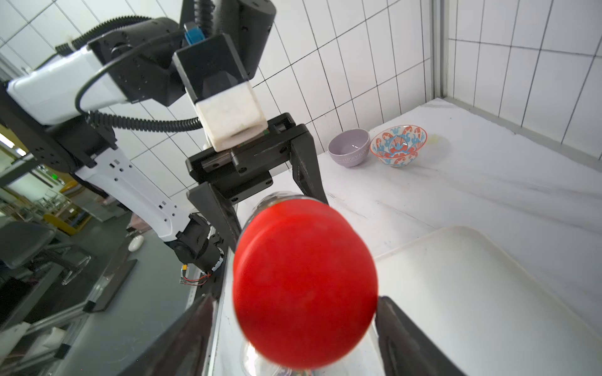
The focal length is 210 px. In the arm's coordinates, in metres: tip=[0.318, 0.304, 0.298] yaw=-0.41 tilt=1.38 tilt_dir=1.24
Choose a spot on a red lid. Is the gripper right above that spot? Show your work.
Red lid: at (304, 279)
Where the gripper would land: (293, 308)
Offset right in the image ≈ 0.012 m
Offset up in the image ≈ 0.001 m
Image right, in the arm's axes = (cos(yaw), sin(yaw)) = (cos(-0.41), sin(-0.41)) = (0.917, -0.399)
Image up, in the arm's axes = (-sin(yaw), cos(yaw)) = (0.399, 0.917)
Move = offset right × image right + offset up × image up = 0.012 × (0.917, -0.399) + 0.001 × (0.399, 0.917) = (0.011, -0.004) m
Goal = tip + move = (0.318, 0.304) + (0.011, -0.004) = (0.329, 0.300) m
Length of the move = √(0.011² + (-0.004)²) = 0.012 m
Lined up (within 0.02 m)? 0.012 < 0.02, so yes
